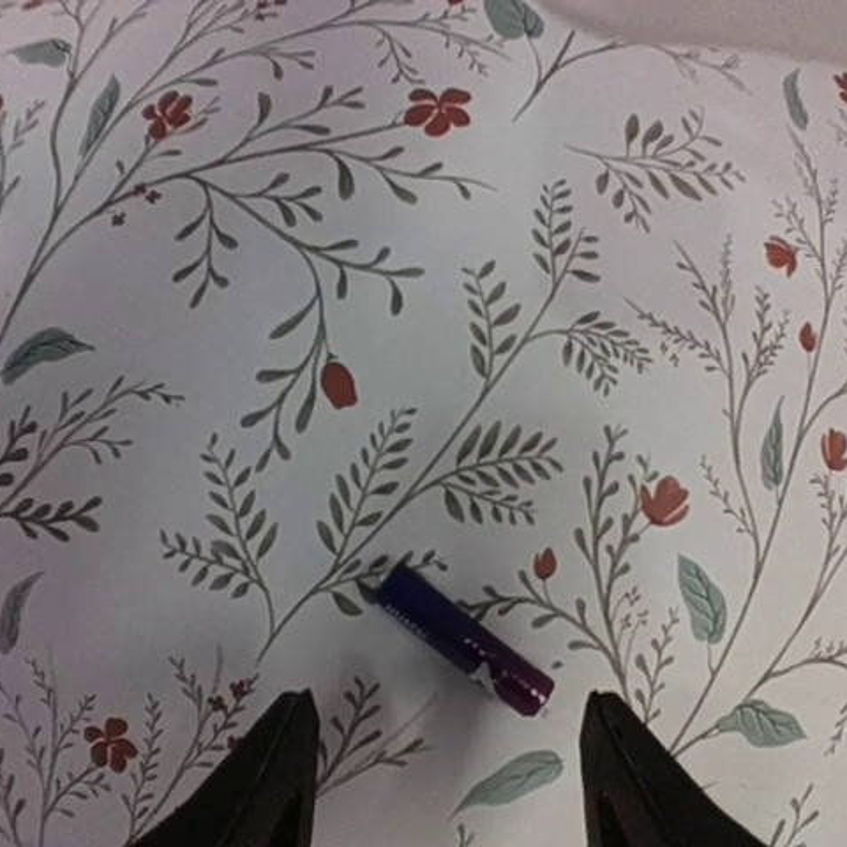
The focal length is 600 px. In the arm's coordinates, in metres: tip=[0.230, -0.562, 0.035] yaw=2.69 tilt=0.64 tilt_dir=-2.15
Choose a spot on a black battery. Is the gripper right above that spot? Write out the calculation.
Black battery: at (463, 639)
Going straight down, the gripper lands at: (437, 684)
Gap right in the image: about 0.006 m
Gap up in the image: about 0.012 m
Image right, in the arm's axes = (cos(yaw), sin(yaw)) = (cos(2.69), sin(2.69)) = (-0.900, 0.436)
Image up, in the arm's axes = (-sin(yaw), cos(yaw)) = (-0.436, -0.900)
Move = gap right * image right + gap up * image up = 0.006 * (-0.900, 0.436) + 0.012 * (-0.436, -0.900) = (-0.011, -0.008) m
Target = tip + move = (0.230, -0.562) + (-0.011, -0.008) = (0.219, -0.570) m
Length of the move = sqrt((-0.011)^2 + (-0.008)^2) = 0.014 m
Lined up (within 0.02 m)? 0.014 < 0.02, so yes
